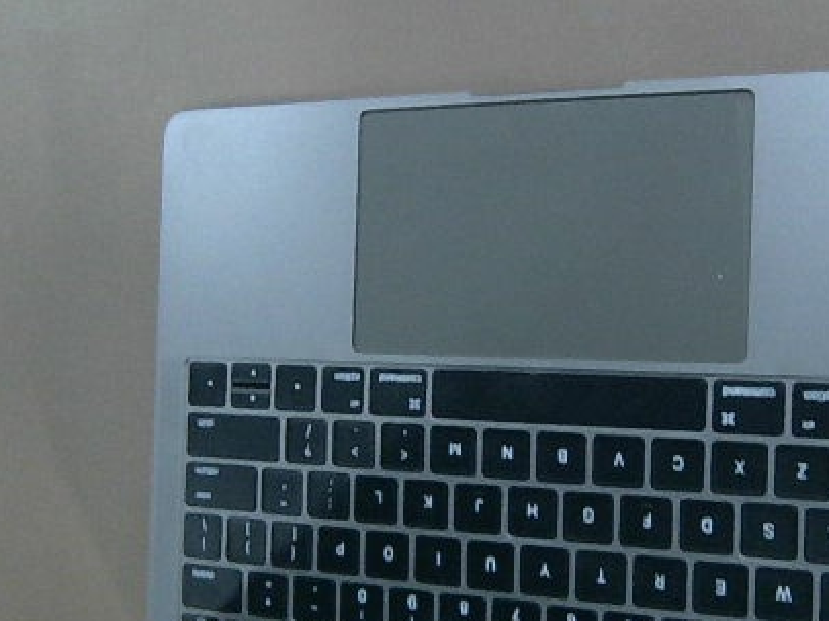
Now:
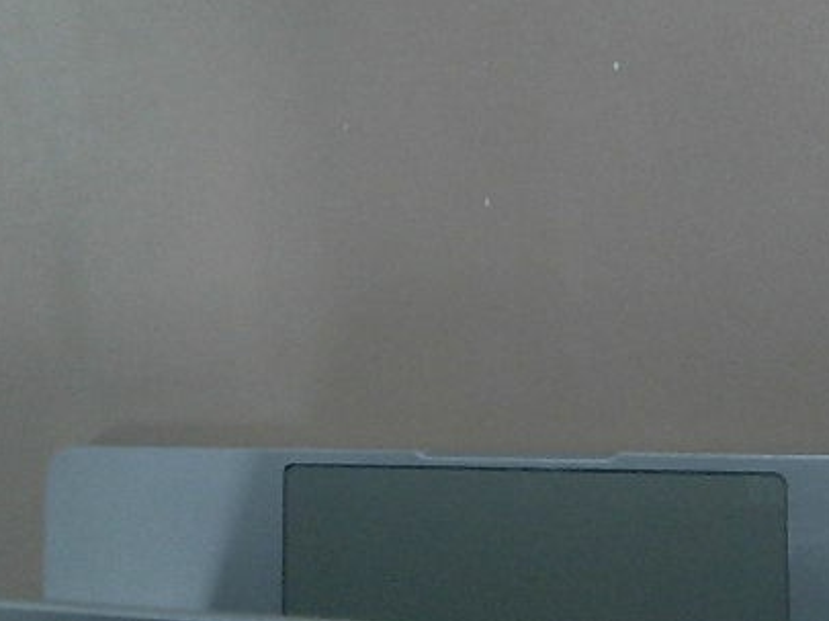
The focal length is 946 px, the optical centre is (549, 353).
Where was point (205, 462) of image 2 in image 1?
[296, 114]
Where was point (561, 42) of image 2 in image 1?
out of view
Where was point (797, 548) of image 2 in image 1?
[760, 145]
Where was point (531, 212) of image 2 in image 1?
out of view
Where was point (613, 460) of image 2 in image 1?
[621, 88]
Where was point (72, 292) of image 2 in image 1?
out of view
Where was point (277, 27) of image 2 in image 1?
out of view
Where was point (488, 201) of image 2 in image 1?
out of view
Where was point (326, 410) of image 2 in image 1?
[394, 73]
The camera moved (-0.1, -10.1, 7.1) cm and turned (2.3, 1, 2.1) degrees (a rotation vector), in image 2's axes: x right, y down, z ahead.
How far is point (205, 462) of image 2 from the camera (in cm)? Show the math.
Match in image 1: (296, 114)
Lens distortion: small
Corrected for the turn = (296, 114) rotated by (-2.3, -1, -2.1) degrees = (273, 163)
Disparity in y = 163 - 462 = -299 px
Pixels from centre = 163 - 353 = -190 px
Depth = (focal length · move down - pixels from centre · move ahead) / disparity = (946 · (-10.1) - (-190) · 7.1) / (-299) = (-9554.6 - (-1349)) / (-299) = -8205.6 / (-299) = 27.4 cm
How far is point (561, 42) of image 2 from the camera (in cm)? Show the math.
Match in image 1: out of view, so can't triangulate
Estimated depth ≈ 25.6 cm
